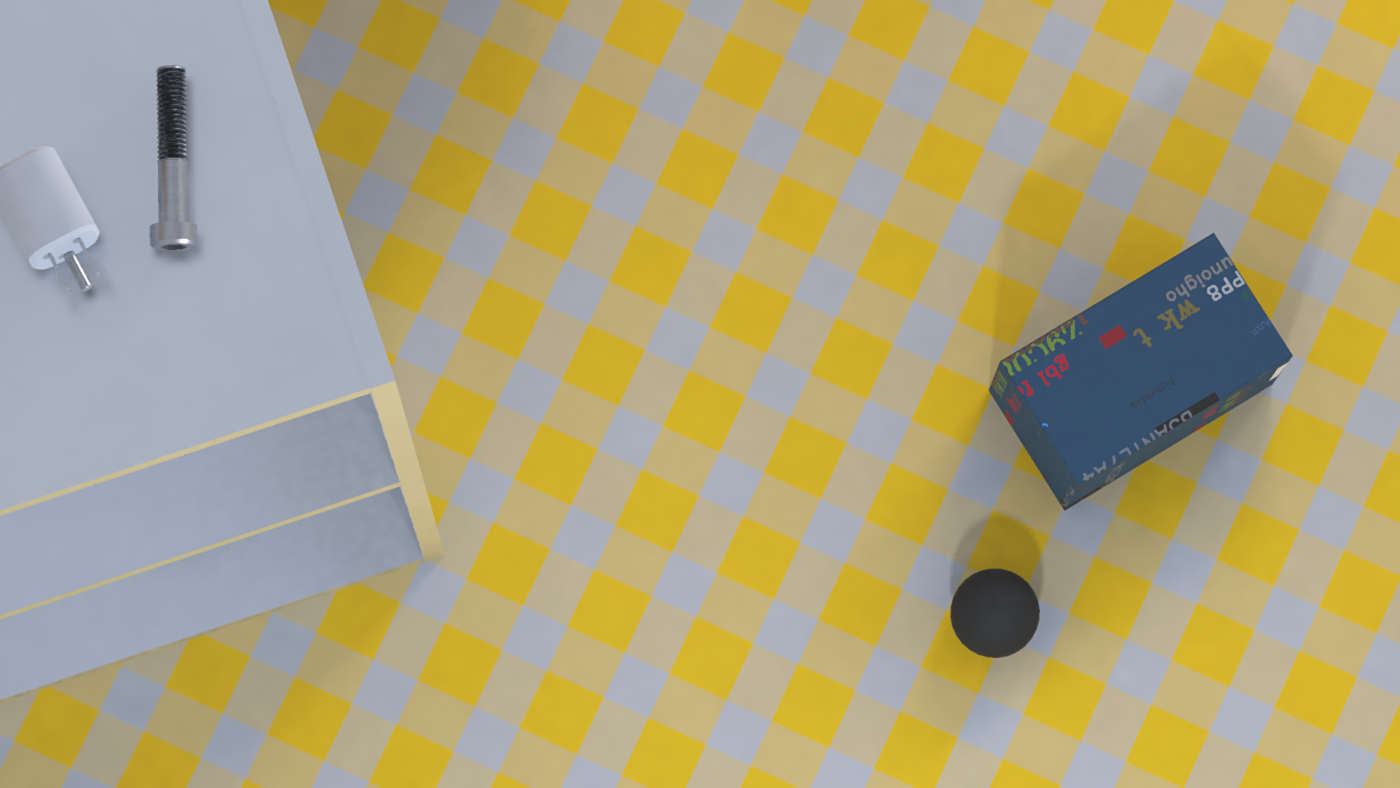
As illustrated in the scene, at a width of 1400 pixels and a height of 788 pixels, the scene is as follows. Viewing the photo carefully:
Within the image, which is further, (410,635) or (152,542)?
(410,635)

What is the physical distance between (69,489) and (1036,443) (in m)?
0.587

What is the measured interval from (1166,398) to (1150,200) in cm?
13.6

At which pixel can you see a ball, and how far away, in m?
(995,613), 2.206 m

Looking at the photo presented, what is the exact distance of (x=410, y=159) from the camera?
228.7cm

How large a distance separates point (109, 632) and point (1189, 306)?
0.539 meters

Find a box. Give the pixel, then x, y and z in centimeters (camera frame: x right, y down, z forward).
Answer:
[1139,371], at (20.7, -1.1, 219.4)

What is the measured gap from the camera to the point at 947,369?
2.271 meters

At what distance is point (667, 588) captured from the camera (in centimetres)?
224.9

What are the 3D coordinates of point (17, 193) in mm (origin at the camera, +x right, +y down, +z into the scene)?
(-262, -77, 1788)

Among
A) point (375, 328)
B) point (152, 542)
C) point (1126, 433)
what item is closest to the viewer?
point (375, 328)

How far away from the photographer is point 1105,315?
219.9 cm

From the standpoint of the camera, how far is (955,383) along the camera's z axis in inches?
89.35

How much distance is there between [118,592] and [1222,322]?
0.543 m

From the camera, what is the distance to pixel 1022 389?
2192mm

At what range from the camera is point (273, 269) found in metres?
1.814

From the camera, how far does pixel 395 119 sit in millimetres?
2291

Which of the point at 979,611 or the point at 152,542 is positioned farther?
the point at 979,611

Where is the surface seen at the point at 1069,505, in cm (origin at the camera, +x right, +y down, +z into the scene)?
(17.8, 5.4, 224.7)
